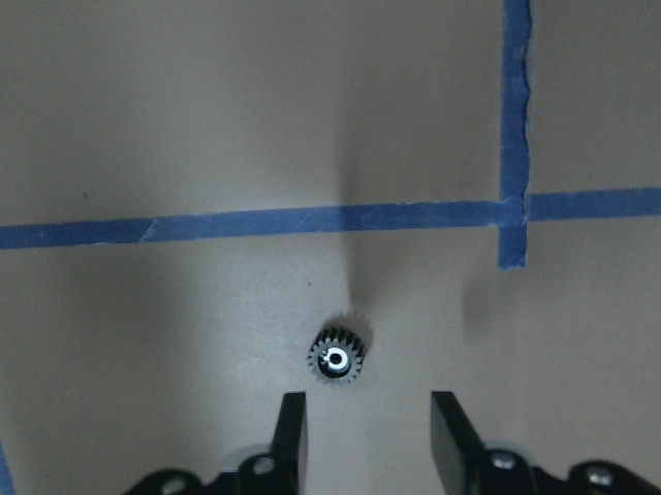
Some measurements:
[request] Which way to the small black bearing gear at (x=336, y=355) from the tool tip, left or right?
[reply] left
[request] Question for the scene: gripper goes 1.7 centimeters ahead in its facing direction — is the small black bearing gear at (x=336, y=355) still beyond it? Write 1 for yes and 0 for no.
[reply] 1
